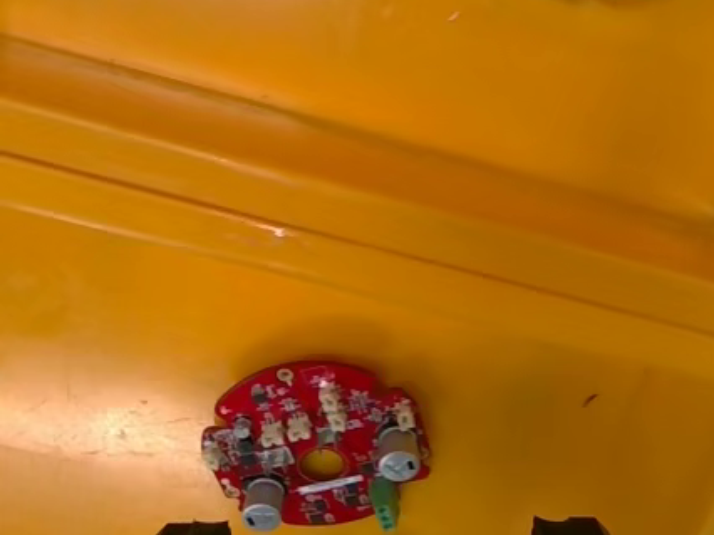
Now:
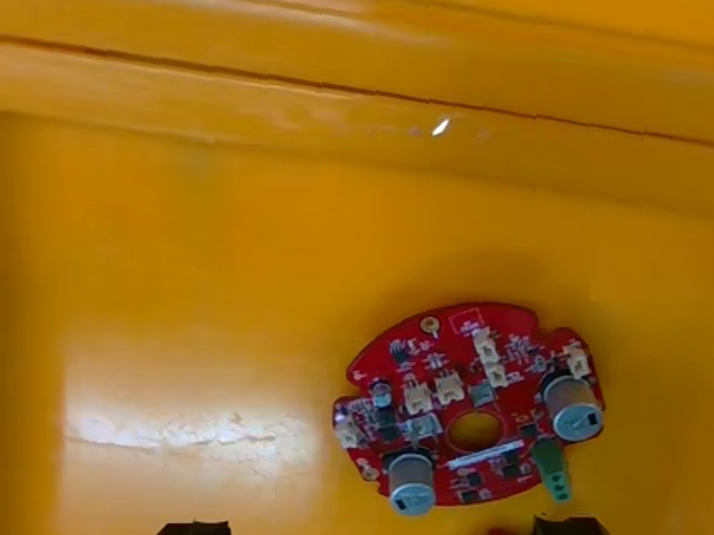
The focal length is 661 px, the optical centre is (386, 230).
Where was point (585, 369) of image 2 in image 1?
[411, 423]
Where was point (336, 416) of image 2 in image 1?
[204, 442]
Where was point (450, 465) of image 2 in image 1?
[300, 491]
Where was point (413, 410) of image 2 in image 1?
[266, 443]
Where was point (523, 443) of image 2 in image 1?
[363, 478]
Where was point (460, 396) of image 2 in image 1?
[306, 436]
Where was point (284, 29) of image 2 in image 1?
[160, 156]
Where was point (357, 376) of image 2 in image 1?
[224, 411]
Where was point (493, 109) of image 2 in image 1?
[315, 232]
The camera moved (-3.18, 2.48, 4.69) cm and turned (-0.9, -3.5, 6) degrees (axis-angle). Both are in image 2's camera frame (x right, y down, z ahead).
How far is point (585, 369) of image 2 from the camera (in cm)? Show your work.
Same point in image 1: (411, 423)
Lens distortion: small
With the camera's turn undone = (411, 423) rotated by (0.9, 3.5, -6) degrees = (471, 407)
Shift in x = 471 − 585 = -114 px
Pixels from centre = 471 − 386 = 85 px
Depth = (focal length × move right − pixels from centre × move ahead) ÷ shift = (661 × (-3.18) − 85 × 4.69) ÷ (-114) = (-2101.98 − 398.65) ÷ (-114) = -2500.63 ÷ (-114) = 21.9 cm
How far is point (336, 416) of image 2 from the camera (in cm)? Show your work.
Same point in image 1: (204, 442)
Lens distortion: small
With the camera's turn undone = (204, 442) rotated by (0.9, 3.5, -6) degrees = (270, 443)
Shift in x = 270 − 336 = -66 px
Pixels from centre = 270 − 386 = -116 px
Depth = (focal length × move right − pixels from centre × move ahead) ÷ shift = (661 × (-3.18) − (-116) × 4.69) ÷ (-66) = (-2101.98 − (-544.04)) ÷ (-66) = -1557.94 ÷ (-66) = 23.6 cm
